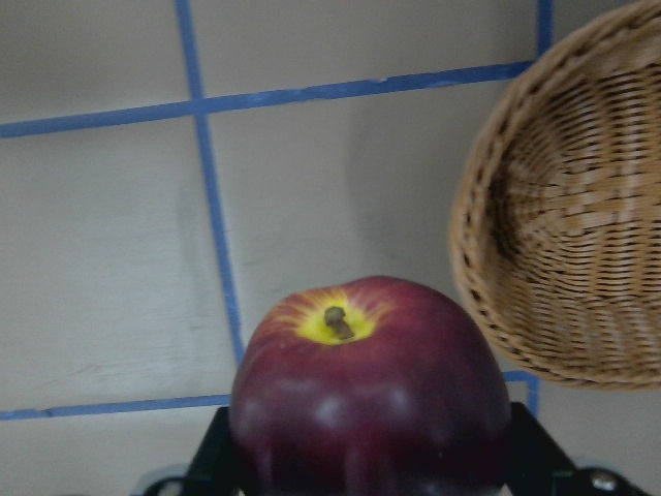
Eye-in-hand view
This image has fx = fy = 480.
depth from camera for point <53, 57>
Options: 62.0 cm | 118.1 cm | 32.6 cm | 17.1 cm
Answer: 32.6 cm
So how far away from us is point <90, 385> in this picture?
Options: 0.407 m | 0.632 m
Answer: 0.407 m
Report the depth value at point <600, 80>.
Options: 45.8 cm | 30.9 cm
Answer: 30.9 cm
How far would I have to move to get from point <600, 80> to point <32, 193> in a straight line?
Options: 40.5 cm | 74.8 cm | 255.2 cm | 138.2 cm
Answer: 40.5 cm
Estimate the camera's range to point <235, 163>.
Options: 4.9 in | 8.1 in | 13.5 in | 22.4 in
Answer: 13.5 in
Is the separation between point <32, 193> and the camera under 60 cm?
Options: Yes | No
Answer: Yes
